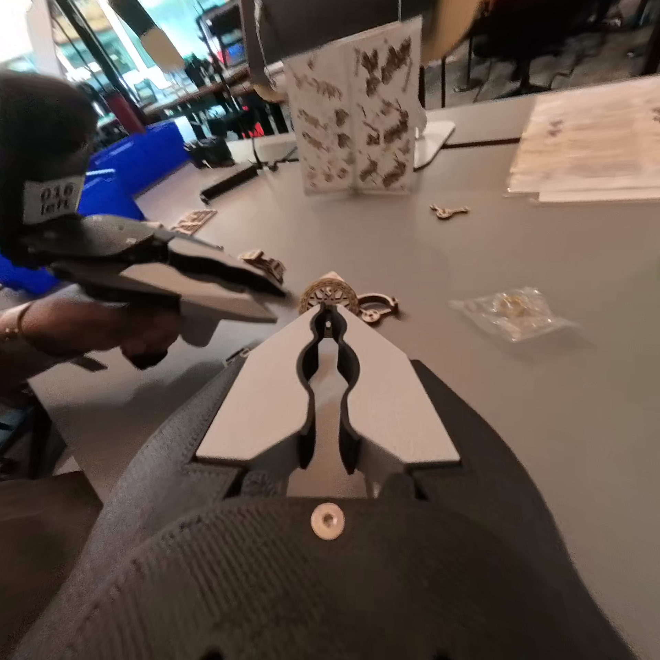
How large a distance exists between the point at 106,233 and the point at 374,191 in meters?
0.330

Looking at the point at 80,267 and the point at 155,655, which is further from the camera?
the point at 80,267

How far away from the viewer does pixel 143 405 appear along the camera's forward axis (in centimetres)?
27.3

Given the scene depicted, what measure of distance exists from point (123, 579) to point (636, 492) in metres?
0.209

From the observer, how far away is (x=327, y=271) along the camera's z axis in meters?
0.322

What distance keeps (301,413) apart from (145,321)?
0.194 m

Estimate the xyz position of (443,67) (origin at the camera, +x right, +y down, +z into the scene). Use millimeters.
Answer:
(923, -2123, 2243)

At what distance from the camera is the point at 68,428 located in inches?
11.18

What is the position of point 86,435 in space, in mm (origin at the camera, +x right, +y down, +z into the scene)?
(-238, 103, 271)

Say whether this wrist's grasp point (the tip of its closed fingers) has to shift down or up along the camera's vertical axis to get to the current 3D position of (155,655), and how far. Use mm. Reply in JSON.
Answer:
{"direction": "down", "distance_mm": 57}

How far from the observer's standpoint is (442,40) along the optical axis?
29.2 cm

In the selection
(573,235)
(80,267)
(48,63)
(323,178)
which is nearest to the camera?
(80,267)

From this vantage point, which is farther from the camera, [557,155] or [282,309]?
[557,155]

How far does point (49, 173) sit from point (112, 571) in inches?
8.60

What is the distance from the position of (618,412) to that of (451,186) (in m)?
0.306

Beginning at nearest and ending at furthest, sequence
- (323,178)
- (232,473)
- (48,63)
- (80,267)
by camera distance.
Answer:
(232,473) → (80,267) → (323,178) → (48,63)

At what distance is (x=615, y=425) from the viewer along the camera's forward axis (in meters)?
0.155

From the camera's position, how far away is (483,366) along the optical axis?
0.198 metres

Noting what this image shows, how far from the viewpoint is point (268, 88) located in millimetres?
432

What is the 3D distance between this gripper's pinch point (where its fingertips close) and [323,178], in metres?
0.344

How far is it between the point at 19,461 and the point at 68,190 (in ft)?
5.872

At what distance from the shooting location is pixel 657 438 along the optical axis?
14.6 cm

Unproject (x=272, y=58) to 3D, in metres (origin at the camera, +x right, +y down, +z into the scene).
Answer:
(-0.082, -0.390, 0.398)

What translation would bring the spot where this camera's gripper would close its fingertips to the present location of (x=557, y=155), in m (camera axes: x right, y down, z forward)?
(0.270, -0.193, 0.177)

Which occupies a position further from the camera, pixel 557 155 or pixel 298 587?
pixel 557 155

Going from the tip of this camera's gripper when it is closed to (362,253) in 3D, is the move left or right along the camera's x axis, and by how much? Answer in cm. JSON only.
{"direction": "right", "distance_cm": 3.8}

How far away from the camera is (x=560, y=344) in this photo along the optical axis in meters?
0.192
